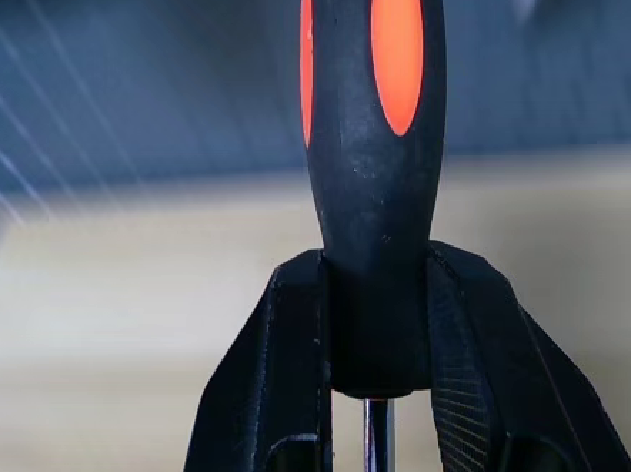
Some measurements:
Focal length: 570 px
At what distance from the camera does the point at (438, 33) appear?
8.8 cm.
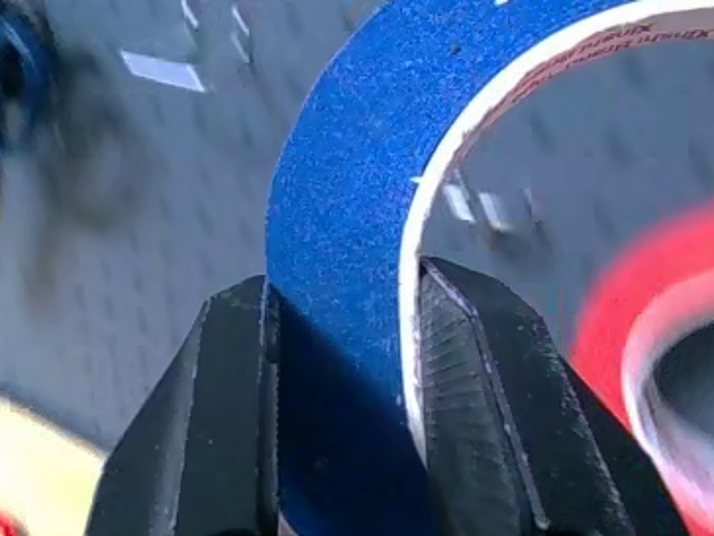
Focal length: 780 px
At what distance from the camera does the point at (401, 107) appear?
10.2 cm.
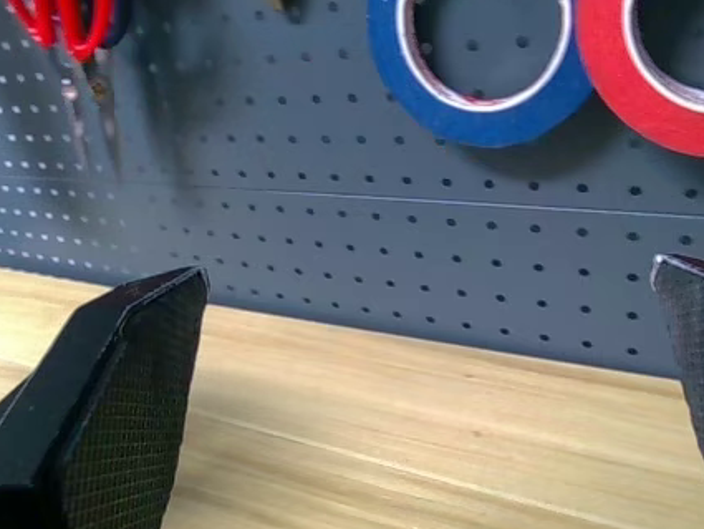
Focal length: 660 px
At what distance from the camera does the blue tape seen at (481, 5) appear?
29.1 cm.
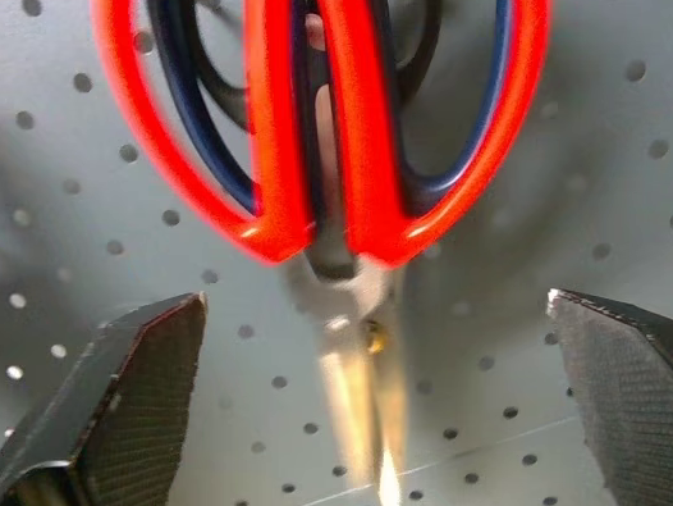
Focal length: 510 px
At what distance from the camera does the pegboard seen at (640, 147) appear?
15.3 cm.
